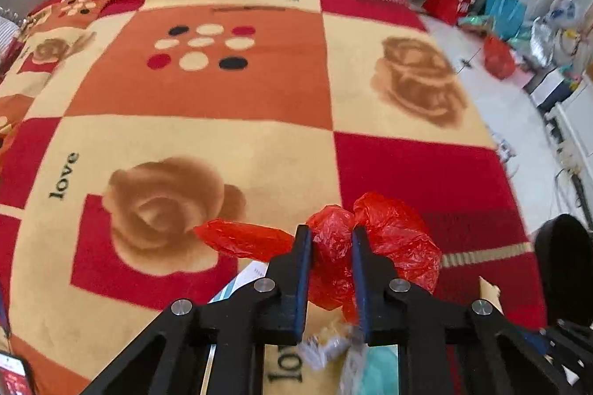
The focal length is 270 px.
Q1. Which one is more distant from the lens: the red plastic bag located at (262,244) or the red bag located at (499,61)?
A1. the red bag

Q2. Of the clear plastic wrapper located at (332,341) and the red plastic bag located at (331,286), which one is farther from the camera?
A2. the clear plastic wrapper

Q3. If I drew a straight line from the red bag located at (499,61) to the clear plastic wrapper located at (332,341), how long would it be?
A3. 1.841 metres

